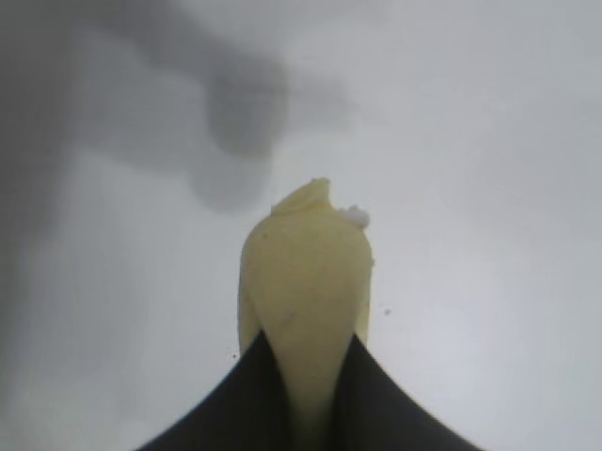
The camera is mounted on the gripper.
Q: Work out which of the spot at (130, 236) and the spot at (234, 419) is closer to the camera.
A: The spot at (234, 419) is nearer the lens.
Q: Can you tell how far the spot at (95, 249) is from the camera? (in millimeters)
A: I'd estimate 248 mm.
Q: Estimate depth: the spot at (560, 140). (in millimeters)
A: The camera is 241 mm from the spot at (560, 140).
